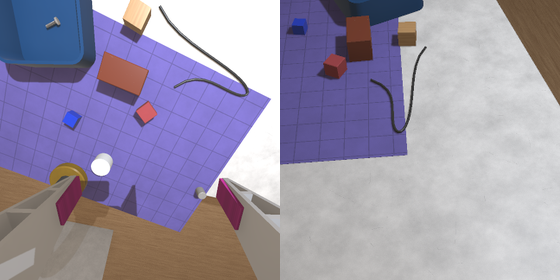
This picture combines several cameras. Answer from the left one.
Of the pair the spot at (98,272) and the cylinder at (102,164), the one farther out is the spot at (98,272).
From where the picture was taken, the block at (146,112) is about 330 millimeters away.
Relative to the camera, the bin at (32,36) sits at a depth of 321 millimeters.
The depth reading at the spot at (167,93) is 347 millimeters.
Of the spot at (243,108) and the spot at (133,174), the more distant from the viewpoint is the spot at (133,174).
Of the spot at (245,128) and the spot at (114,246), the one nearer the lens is the spot at (245,128).
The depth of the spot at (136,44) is 319 millimeters.
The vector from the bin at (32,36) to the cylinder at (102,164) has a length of 290 millimeters.
